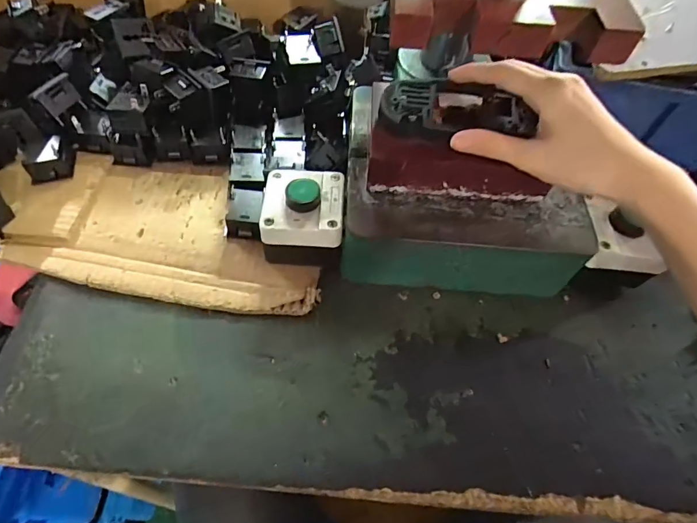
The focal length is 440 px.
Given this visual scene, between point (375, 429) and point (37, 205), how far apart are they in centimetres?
36.4

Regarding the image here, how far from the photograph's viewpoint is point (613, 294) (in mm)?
400

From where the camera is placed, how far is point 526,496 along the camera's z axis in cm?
30.7

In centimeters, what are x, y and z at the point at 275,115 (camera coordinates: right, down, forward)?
(-7.8, -15.2, 44.9)

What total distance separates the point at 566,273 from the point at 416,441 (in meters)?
0.182

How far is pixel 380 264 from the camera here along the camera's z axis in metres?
0.346

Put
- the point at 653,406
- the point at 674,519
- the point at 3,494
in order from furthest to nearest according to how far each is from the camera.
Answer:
the point at 3,494, the point at 653,406, the point at 674,519

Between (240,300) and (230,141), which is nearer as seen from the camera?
(240,300)

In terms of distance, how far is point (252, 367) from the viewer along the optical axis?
33.6 centimetres

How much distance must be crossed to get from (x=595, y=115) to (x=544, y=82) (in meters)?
0.039

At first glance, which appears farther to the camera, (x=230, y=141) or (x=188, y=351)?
(x=230, y=141)

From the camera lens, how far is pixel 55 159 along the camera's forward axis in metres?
0.386

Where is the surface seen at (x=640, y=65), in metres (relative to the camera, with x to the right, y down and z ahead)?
(0.223, -0.152, 0.360)

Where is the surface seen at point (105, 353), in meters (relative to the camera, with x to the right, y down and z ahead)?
(-0.191, 0.072, 0.324)

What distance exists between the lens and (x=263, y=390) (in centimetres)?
32.8

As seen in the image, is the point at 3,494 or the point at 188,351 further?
the point at 3,494

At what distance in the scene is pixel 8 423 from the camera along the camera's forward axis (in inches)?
11.37

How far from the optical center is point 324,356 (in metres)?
0.348

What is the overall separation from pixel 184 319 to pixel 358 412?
0.519ft

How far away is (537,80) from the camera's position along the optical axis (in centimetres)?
30.1

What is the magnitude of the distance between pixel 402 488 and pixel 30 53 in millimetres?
525

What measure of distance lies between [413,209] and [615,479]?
25.1cm

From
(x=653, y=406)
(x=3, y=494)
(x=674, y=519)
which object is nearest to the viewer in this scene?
(x=674, y=519)
